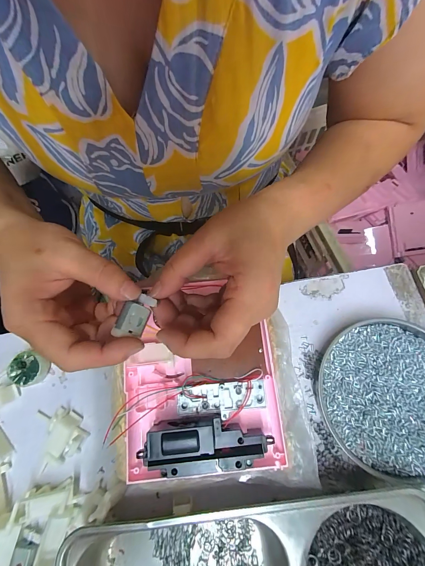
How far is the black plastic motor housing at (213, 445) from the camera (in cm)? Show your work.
Edge pixels: (136, 454), (274, 438)
Real span ≈ 10.9 cm
Apparent span = √((274 − 136)² + (454 − 438)²) = 139 px
Focal length ≈ 260 px
Depth = focal length × real span ÷ apparent span = 260 × 10.9 ÷ 139 = 20.4 cm
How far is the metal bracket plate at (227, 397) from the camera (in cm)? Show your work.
Edge pixels: (176, 405), (266, 397)
Real span ≈ 7.8 cm
Apparent span = √((266 − 176)² + (405 − 397)²) = 90 px
Depth = focal length × real span ÷ apparent span = 260 × 7.8 ÷ 90 = 22.5 cm
